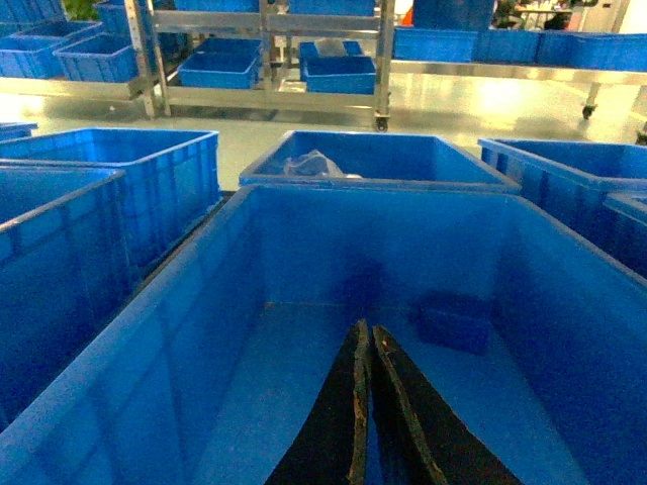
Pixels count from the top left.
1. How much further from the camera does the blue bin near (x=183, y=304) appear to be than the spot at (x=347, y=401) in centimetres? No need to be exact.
19 centimetres
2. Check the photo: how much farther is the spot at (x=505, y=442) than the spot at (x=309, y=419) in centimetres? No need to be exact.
27 centimetres
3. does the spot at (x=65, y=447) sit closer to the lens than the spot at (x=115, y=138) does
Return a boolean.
True
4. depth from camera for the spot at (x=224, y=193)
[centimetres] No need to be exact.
96 centimetres
